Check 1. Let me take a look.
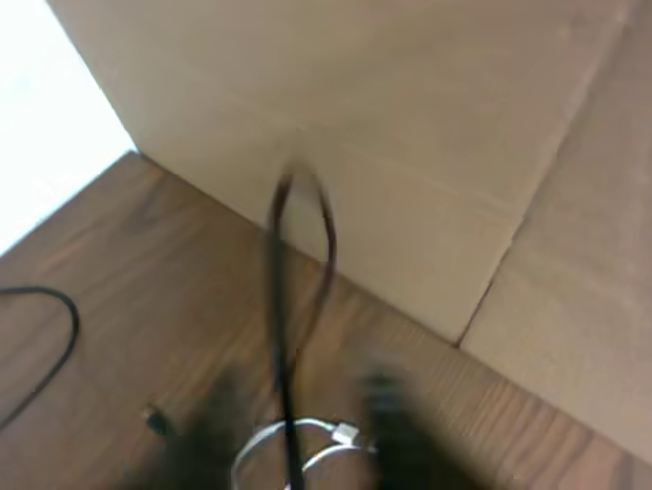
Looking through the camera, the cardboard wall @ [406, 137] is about 8.5 inches away.
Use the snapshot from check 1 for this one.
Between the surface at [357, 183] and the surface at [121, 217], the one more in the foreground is the surface at [357, 183].
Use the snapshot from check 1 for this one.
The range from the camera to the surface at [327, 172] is 11.2 inches.
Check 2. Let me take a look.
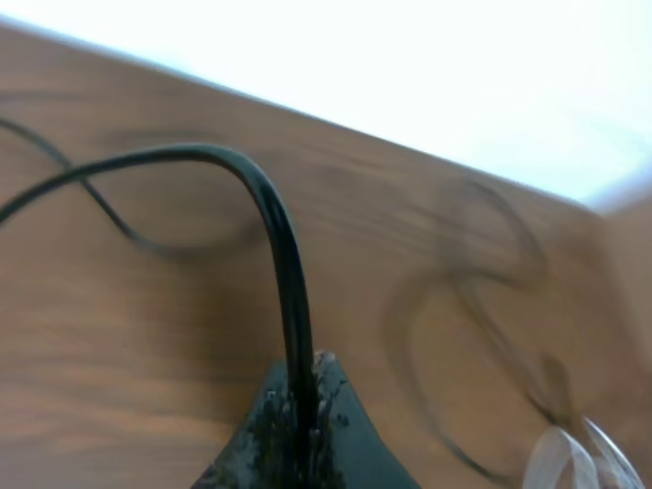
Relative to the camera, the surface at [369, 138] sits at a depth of 21.5 inches.
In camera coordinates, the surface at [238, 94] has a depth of 18.4 inches.
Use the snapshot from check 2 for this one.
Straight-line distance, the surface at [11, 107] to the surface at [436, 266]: 17.4 inches.
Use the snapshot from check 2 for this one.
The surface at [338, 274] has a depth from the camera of 17.2 inches.
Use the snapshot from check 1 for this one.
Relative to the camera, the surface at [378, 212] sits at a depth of 11.1 inches.
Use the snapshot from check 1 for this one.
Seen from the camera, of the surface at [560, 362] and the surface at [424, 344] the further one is the surface at [424, 344].
